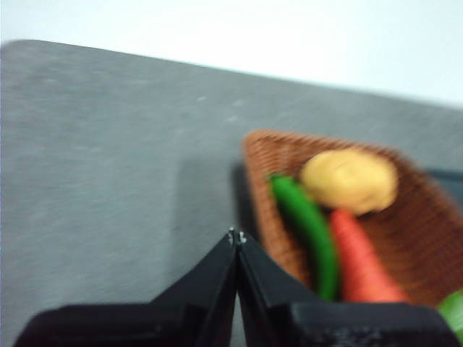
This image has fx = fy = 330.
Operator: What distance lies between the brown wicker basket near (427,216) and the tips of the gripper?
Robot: 261 mm
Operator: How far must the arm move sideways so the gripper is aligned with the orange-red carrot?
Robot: 96 mm right
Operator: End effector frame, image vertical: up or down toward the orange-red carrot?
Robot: down
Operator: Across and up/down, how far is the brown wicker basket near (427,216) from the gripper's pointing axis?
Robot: 179 mm right; 77 mm down
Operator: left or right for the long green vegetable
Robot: right
